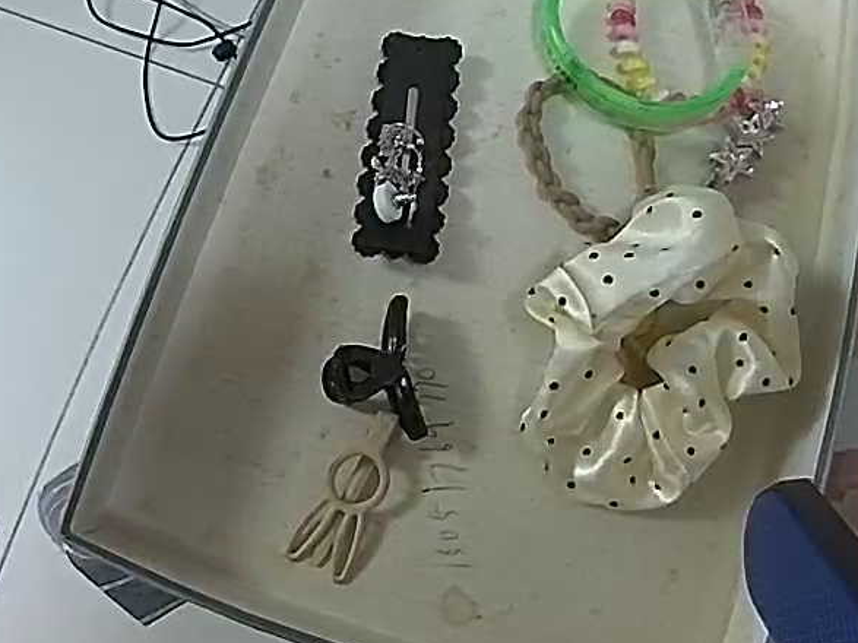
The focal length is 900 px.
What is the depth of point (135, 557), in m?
0.25
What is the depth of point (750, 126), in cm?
29.8
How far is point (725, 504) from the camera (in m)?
0.27
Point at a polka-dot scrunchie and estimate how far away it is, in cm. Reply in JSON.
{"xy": [664, 357], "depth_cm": 25.2}
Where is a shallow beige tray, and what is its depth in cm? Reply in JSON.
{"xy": [664, 626], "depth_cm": 25.6}
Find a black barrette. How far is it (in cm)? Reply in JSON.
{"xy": [408, 146], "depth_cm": 29.4}
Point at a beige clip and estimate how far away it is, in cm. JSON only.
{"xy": [339, 519], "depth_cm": 26.7}
